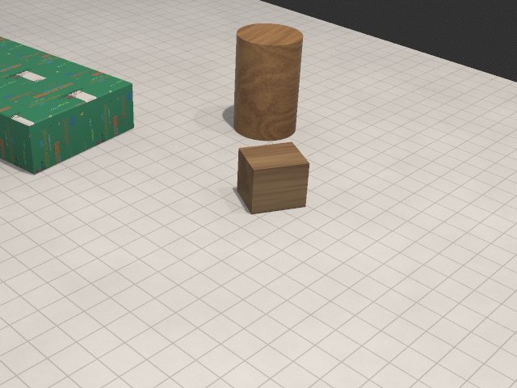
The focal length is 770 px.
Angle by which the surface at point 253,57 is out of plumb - 0 degrees
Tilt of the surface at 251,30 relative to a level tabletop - 0 degrees
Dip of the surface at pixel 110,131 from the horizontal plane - 90 degrees
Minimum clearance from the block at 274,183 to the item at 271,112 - 62 millimeters
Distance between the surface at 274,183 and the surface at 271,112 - 95 millimeters
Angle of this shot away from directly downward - 60 degrees
